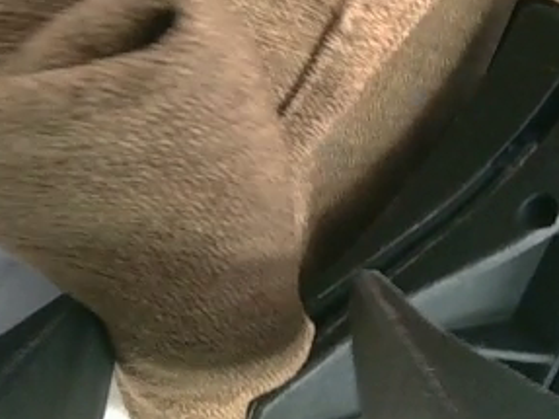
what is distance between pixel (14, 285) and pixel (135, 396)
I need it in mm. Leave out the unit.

36

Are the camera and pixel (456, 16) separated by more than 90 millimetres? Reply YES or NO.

YES

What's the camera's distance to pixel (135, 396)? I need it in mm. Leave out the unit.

152

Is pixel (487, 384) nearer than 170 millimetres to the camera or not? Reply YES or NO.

YES

